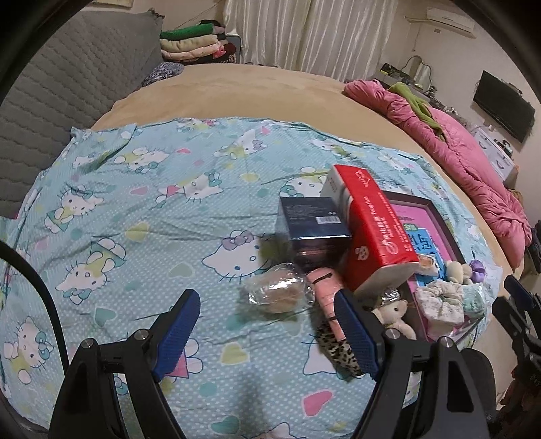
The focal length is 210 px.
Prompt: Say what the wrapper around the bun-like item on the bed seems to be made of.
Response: clear plastic

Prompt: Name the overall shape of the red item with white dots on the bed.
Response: a rectangular box

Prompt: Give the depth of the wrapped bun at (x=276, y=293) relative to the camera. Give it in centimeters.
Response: ~21 centimeters

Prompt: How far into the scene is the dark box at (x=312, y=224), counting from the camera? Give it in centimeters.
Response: ~23 centimeters

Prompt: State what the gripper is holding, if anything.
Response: nothing

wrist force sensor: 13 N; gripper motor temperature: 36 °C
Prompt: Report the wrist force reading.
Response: 13 N

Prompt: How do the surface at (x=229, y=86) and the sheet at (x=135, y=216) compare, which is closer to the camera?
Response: the sheet at (x=135, y=216)

